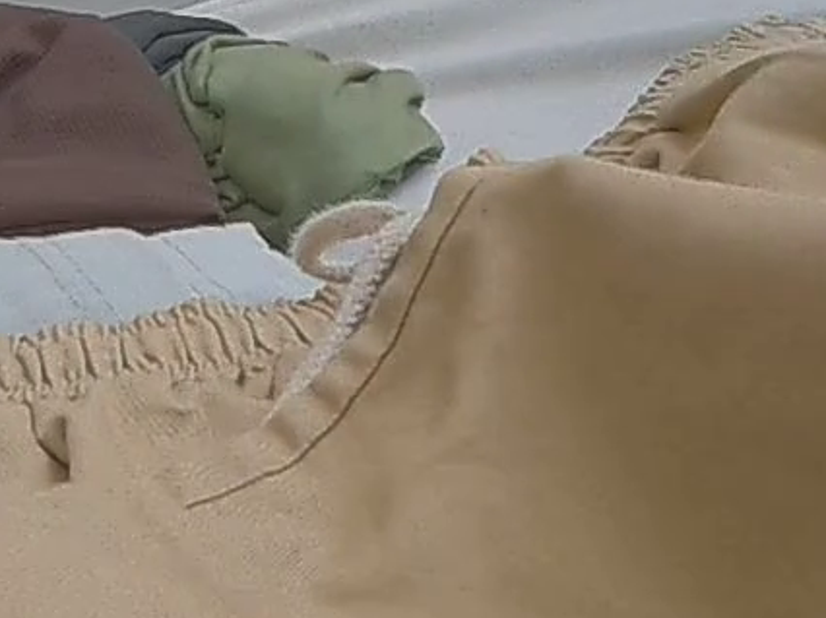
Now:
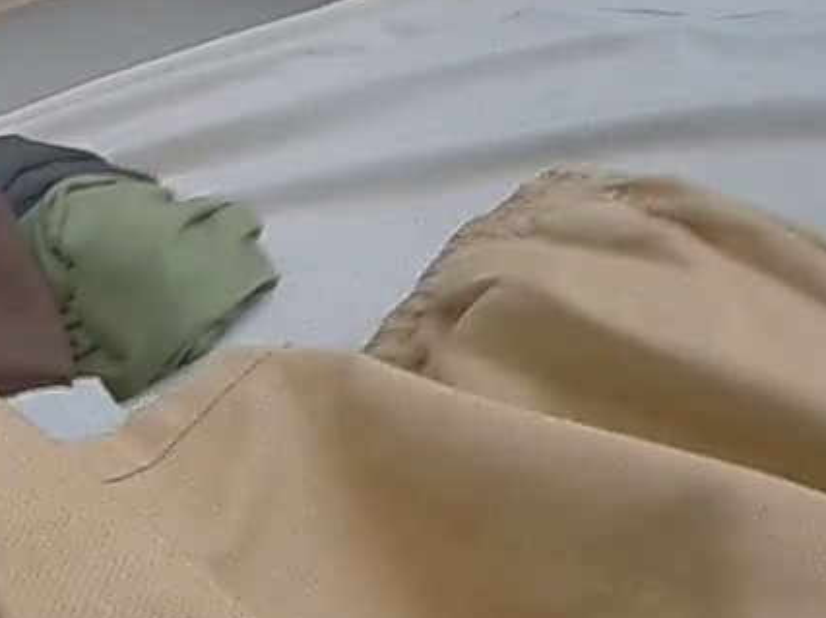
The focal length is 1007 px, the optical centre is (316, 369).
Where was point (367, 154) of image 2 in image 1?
[526, 45]
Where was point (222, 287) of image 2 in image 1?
[386, 144]
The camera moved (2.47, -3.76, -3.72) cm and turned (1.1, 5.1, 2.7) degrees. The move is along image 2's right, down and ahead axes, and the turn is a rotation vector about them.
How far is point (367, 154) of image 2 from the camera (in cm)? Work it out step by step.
Match in image 1: (526, 45)
Lens distortion: too large to triangulate
Depth by eye: about 49.9 cm
